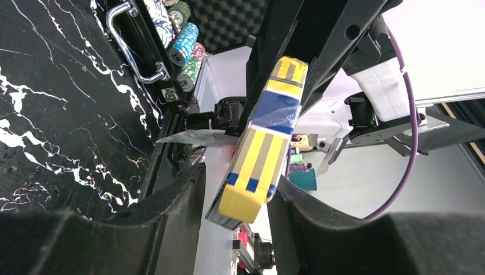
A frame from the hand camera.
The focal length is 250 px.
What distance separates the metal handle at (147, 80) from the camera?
37.7 cm
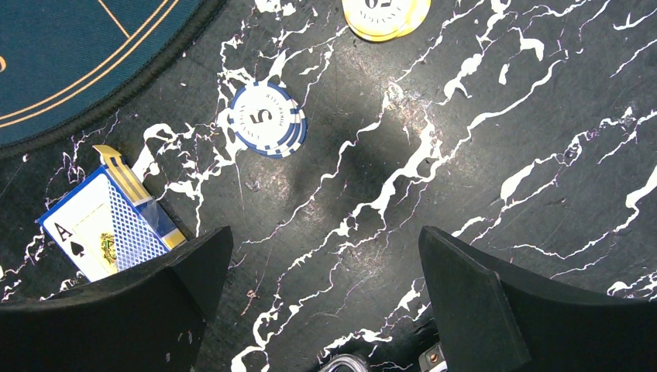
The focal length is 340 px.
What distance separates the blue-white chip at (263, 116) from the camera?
20.0 cm
